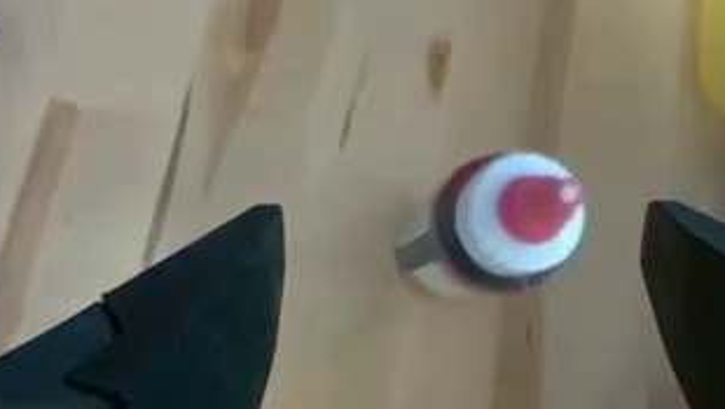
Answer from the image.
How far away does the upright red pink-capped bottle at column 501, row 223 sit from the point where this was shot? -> Its depth is about 16.9 cm.
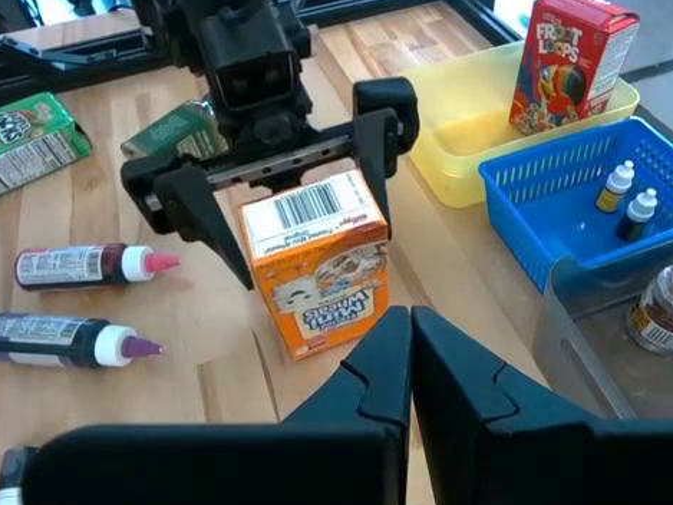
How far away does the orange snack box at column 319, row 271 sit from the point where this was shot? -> Its depth is about 25.1 cm.
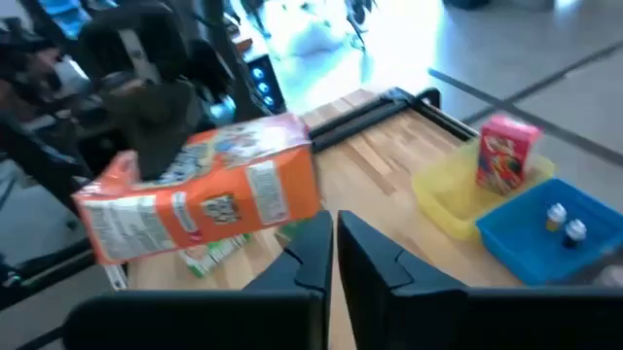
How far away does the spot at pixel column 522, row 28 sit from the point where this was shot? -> Its depth is about 259.7 cm.
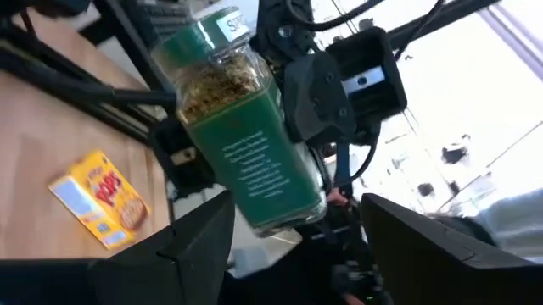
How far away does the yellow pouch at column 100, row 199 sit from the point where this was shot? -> Its depth is about 36.2 cm.
